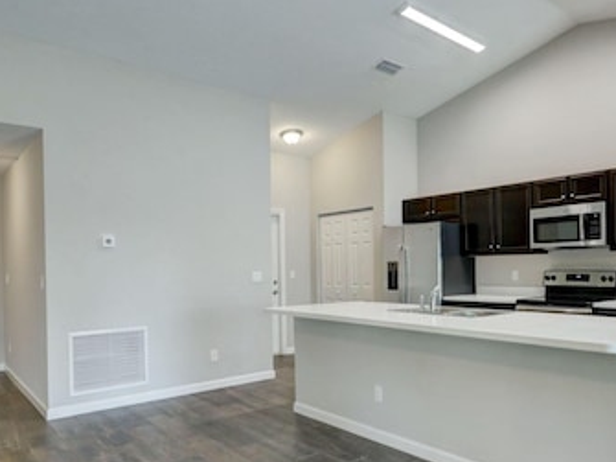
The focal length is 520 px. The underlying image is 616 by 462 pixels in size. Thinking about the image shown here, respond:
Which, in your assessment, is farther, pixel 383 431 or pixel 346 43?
pixel 346 43

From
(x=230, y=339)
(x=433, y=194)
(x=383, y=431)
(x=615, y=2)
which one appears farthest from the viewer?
(x=433, y=194)

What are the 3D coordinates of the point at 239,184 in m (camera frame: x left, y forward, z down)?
(0.69, 5.73, -0.46)

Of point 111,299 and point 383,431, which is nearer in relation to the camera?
point 383,431

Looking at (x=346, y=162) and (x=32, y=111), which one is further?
(x=346, y=162)

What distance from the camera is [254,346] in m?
5.71

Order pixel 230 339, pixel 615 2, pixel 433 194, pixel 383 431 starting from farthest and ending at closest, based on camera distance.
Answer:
pixel 433 194, pixel 230 339, pixel 615 2, pixel 383 431

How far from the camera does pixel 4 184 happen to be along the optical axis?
23.0 ft

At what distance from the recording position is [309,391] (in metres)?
4.30

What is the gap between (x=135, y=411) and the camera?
4.72 meters

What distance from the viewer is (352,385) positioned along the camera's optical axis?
3.87 meters

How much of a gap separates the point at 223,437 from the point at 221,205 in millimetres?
2486

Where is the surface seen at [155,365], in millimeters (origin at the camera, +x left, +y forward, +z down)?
(1419, 5085, 1294)

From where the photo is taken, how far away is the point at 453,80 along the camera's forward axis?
5.98m

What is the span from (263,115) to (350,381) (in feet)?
10.7

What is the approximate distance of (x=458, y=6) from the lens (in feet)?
15.0

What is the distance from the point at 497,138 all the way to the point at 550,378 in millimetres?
3993

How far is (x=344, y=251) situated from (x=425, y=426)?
409 cm

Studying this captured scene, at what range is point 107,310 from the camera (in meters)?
4.88

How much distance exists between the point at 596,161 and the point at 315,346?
11.1ft

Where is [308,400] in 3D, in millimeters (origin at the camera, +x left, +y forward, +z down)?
(-15, 4311, 1430)

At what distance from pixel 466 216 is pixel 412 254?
2.56ft

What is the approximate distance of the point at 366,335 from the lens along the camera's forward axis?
12.3 feet
